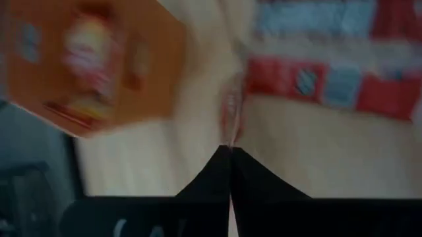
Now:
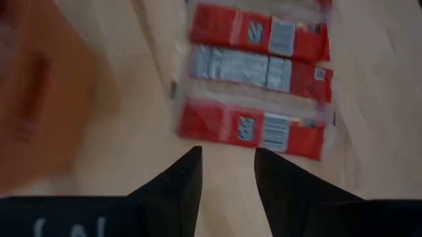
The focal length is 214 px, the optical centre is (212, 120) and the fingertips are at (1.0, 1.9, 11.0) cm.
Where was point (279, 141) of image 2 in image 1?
[346, 97]
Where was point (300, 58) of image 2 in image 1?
out of view
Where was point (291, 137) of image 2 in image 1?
[363, 91]
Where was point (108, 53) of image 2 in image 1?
[193, 24]
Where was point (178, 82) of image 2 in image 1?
[244, 43]
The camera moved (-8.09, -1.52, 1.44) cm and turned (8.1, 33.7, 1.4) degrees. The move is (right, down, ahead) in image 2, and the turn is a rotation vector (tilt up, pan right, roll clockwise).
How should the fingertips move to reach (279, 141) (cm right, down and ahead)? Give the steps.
In image 1: (346, 97)
Lens distortion: small
With the camera's turn undone = (346, 97) rotated by (-8.1, -33.7, -1.4) degrees = (205, 128)
Shift in x = 205 - 279 = -74 px
Pixels from centre = 205 - 212 = -7 px
Depth = (focal length * move right - pixels from centre * move ahead) / shift = (214 * (-8.09) - (-7) * 1.44) / (-74) = (-1731.26 - (-10.08)) / (-74) = -1721.18 / (-74) = 23.3 cm
Right of the camera = (x - centre x) * depth / focal length = (279 - 212) * 23.3 / 214 = 7.3 cm
Down from the camera = (y - centre y) * depth / focal length = (141 - 120) * 23.3 / 214 = 2.3 cm
Offset = (right, down, depth) - fingertips = (7.3, 2.3, 23.3) - (1.0, 1.9, 11.0) = (6.3, 0.4, 12.3) cm
Is that point where the fingertips would close? no
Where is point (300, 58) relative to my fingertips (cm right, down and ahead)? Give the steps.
In image 1: out of view, so can't triangulate
Depth by eye ≈ 24.3 cm
Right of the camera = (x - centre x) * depth / focal length = (300 - 212) * 24.3 / 214 = 10.0 cm
Down from the camera = (y - centre y) * depth / focal length = (58 - 120) * 24.3 / 214 = -7.0 cm
Offset = (right, down, depth) - fingertips = (10.0, -7.0, 24.3) - (1.0, 1.9, 11.0) = (9.0, -8.9, 13.3) cm
Is that point where the fingertips would close? no
